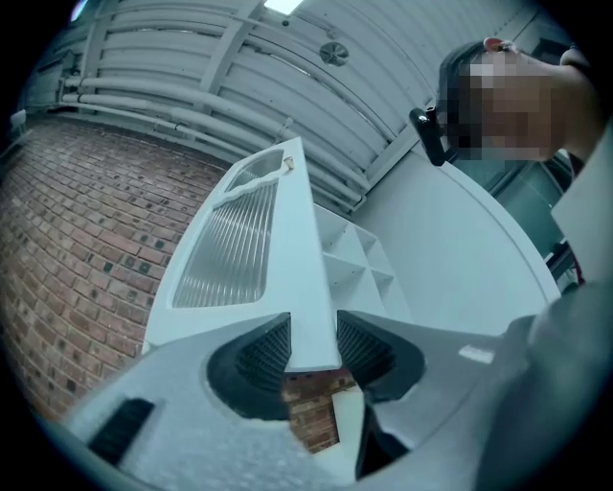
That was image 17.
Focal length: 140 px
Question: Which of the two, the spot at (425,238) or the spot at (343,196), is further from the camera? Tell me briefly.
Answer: the spot at (343,196)

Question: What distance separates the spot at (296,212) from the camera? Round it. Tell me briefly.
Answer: 6 in or so.

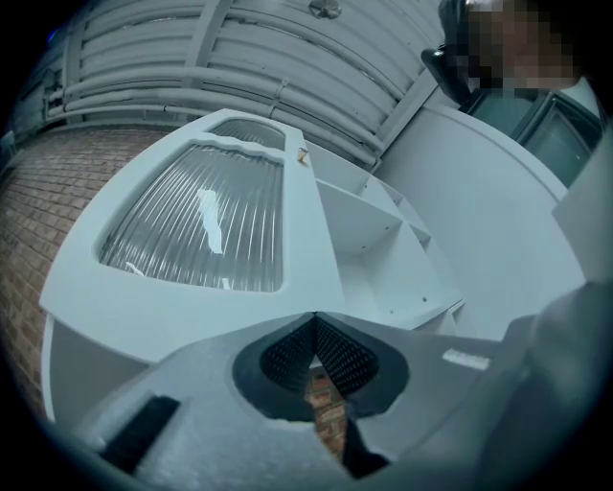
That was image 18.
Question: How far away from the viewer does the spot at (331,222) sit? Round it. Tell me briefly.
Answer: Somewhere near 17 in.

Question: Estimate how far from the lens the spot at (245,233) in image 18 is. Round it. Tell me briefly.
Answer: Roughly 6 in from the viewpoint.

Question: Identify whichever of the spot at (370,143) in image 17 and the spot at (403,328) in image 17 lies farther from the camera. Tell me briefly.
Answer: The spot at (370,143) in image 17 lies farther out.

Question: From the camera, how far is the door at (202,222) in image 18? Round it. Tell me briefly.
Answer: Estimated at 5 in.

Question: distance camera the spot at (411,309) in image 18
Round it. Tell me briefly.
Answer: Estimated at 15 in.

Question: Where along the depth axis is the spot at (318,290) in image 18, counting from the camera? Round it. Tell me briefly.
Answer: 5 in or so.

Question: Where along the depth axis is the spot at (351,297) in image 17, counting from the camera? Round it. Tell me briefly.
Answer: Roughly 26 in from the viewpoint.

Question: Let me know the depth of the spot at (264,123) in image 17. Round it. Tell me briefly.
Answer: Its depth is about 34 in.

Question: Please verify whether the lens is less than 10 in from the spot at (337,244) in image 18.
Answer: nope

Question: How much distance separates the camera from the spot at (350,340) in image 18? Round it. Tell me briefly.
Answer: Roughly 3 in from the viewpoint.

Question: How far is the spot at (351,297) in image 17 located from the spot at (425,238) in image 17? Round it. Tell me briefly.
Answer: Roughly 33 in.

